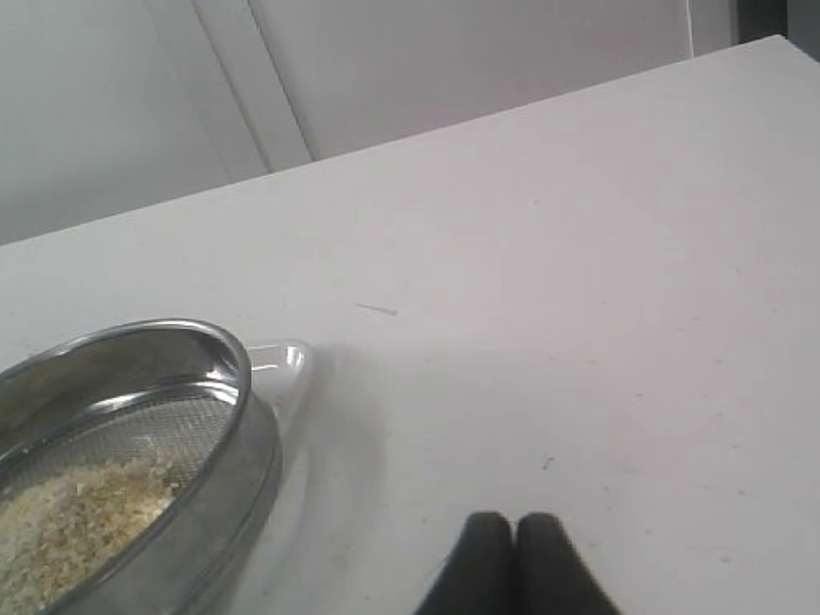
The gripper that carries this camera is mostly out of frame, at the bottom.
> Fingertips to the tray at (290, 364): how far?
A. 141.9 cm B. 35.4 cm C. 70.9 cm
B. 35.4 cm
> What's the depth to the sieve at (224, 492)?
A. 14.5 cm B. 31.7 cm
B. 31.7 cm
> How far left or right of the fingertips is the sieve at (224, 492)?
A. right 10.6 cm B. left 10.6 cm
B. left 10.6 cm
